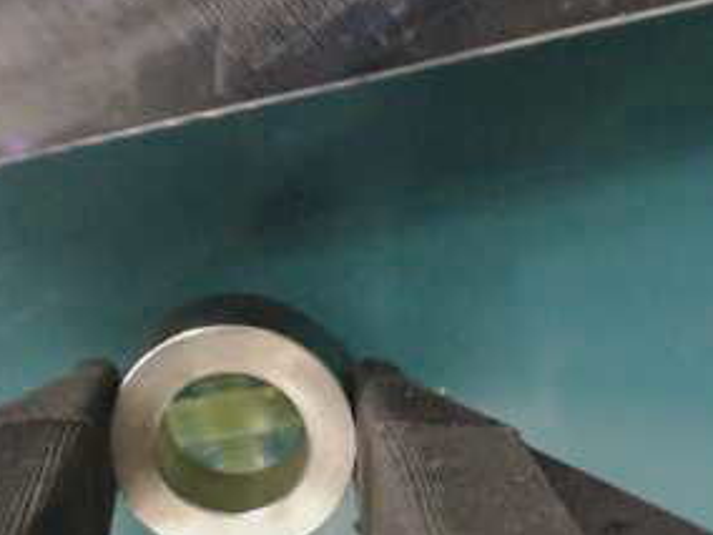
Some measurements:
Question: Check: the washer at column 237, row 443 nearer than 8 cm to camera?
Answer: No

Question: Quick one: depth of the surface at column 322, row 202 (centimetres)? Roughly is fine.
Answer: It's 17 cm away.

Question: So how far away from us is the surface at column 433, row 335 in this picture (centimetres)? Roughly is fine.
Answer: Looks like 17 cm.

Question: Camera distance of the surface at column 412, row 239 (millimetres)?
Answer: The surface at column 412, row 239 sits about 166 mm away.

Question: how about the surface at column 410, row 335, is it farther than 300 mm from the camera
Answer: No

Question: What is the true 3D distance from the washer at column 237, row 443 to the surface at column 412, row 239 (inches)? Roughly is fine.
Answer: 1 in or so.

